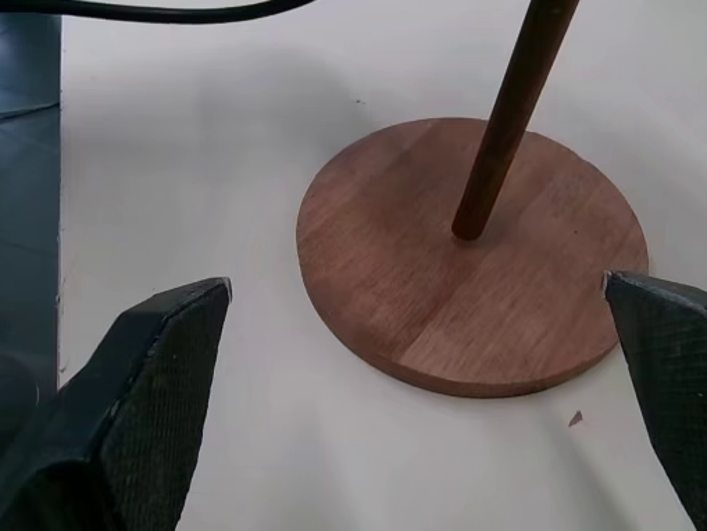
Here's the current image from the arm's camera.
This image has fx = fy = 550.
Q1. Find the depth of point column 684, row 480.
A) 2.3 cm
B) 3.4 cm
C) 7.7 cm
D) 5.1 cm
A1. C

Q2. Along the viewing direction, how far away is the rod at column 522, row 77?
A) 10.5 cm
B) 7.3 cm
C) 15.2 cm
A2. C

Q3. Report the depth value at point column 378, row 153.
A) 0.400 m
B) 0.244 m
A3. B

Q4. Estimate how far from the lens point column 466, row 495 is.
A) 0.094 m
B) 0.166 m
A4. B

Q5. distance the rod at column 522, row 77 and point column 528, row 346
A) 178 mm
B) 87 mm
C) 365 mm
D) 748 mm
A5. B

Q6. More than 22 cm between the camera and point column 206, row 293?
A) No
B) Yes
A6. A

